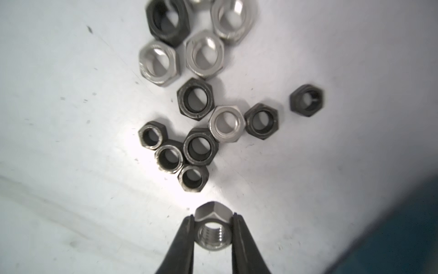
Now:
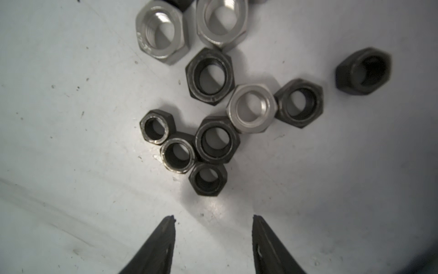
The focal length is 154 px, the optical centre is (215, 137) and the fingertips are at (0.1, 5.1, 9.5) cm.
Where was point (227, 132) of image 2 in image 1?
[208, 141]
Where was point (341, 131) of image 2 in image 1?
[294, 142]
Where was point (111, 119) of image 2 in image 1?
[113, 127]
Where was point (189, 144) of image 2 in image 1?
[178, 150]
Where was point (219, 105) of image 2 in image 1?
[202, 120]
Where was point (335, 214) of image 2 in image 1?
[292, 207]
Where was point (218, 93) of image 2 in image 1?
[202, 112]
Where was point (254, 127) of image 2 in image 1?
[229, 138]
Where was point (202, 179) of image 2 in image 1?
[188, 178]
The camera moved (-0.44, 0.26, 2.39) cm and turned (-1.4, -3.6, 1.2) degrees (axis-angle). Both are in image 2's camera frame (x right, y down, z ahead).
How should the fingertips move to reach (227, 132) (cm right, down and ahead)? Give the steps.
Match in image 1: (208, 141)
Lens distortion: small
Without the rotation = (208, 141) rotated by (1.4, 3.6, -1.2) degrees = (218, 137)
Parallax in x = 218 - 227 = -9 px, too small to triangulate
Depth ~ 8.4 cm
Right of the camera = (x - centre x) * depth / focal length = (227 - 215) * 8.4 / 154 = 0.7 cm
Down from the camera = (y - centre y) * depth / focal length = (132 - 137) * 8.4 / 154 = -0.3 cm
From the fingertips = (right, down, depth) - fingertips = (0.7, -0.3, 8.4) - (0.1, 5.1, 9.5) = (0.6, -5.4, -1.1) cm
Is that point where the fingertips would close? no
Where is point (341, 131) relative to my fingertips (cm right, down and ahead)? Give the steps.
Match in image 1: (294, 142)
Lens distortion: small
Without the rotation = (294, 142) rotated by (1.4, 3.6, -1.2) degrees = (307, 137)
Parallax in x = 307 - 341 = -34 px
Pixels from centre = 307 - 215 = 92 px
Depth = (focal length * move right - pixels from centre * move ahead) / parallax = (154 * (-0.44) - 92 * 2.39) / (-34) = (-67.76 - 219.88) / (-34) = -287.64 / (-34) = 8.5 cm
Right of the camera = (x - centre x) * depth / focal length = (341 - 215) * 8.5 / 154 = 7.0 cm
Down from the camera = (y - centre y) * depth / focal length = (131 - 137) * 8.5 / 154 = -0.3 cm
From the fingertips = (right, down, depth) - fingertips = (7.0, -0.3, 8.5) - (0.1, 5.1, 9.5) = (6.9, -5.4, -1.0) cm
Is that point where the fingertips would close? no
